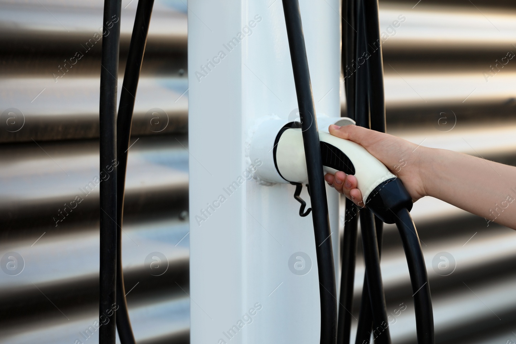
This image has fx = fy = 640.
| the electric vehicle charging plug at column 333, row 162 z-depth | 824 mm. |
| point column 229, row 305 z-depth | 896 mm. |
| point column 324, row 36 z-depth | 924 mm. |
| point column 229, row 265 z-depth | 892 mm. |
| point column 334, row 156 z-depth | 818 mm. |
